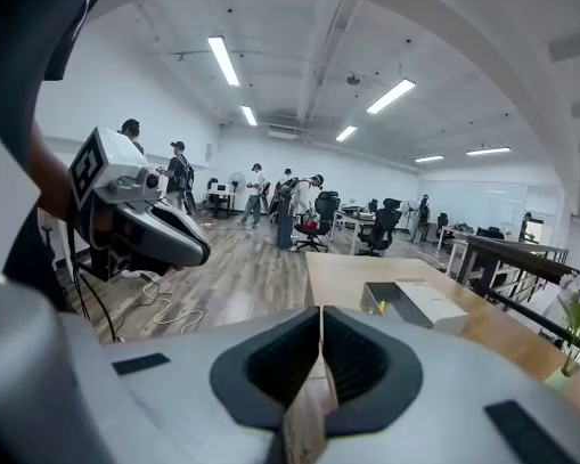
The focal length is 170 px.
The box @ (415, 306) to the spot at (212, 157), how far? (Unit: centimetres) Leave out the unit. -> 633
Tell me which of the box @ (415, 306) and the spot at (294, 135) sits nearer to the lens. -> box @ (415, 306)
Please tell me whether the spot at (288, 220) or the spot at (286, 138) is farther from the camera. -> spot at (286, 138)
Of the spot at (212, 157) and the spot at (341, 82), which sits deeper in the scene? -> spot at (212, 157)
